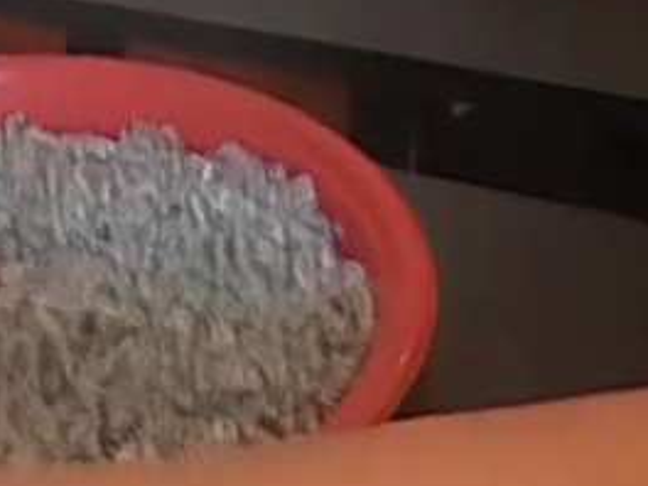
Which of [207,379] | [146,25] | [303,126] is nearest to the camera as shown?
[207,379]

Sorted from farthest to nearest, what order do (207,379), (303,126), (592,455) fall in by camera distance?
1. (303,126)
2. (207,379)
3. (592,455)

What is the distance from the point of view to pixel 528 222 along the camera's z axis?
1.623 ft

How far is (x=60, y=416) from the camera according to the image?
38.0cm

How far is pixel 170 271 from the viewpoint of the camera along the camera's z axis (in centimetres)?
42.4

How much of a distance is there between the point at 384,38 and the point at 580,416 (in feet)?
1.921

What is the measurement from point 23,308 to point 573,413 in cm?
16.0

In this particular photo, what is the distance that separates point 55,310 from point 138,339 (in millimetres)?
24

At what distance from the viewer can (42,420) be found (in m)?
0.380

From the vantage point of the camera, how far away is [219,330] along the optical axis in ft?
1.330

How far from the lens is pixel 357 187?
0.451m

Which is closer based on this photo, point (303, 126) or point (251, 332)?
point (251, 332)

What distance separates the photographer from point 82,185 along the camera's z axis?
0.453 m

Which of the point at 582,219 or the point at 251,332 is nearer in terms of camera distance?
the point at 251,332

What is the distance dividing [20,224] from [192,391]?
0.089 meters

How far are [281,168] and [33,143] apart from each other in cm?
7.7

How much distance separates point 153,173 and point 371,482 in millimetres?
195

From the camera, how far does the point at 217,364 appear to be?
398 mm

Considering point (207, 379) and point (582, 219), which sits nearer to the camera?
point (207, 379)

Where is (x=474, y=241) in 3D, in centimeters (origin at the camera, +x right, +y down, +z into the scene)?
(4.8, -0.1, 50.4)

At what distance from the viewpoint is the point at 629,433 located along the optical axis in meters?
0.299

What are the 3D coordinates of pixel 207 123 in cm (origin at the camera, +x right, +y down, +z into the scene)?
(-3.7, -3.8, 49.6)

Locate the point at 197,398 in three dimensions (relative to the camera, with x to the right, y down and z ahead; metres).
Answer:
(-0.031, 0.038, 0.391)
